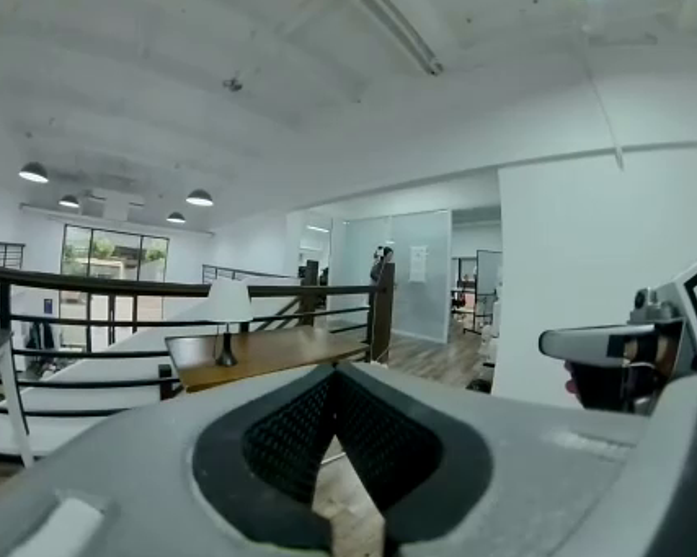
1. please estimate depth for the surface at [346, 102]
I need it in metres. Just the number.
3.0
2. please estimate depth for the surface at [213, 64]
I need it in metres. Just the number.
2.2
3. please estimate depth for the surface at [190, 175]
I need it in metres. Just the number.
5.0
4. please estimate depth for the surface at [131, 214]
I need it in metres. Just the number.
5.1
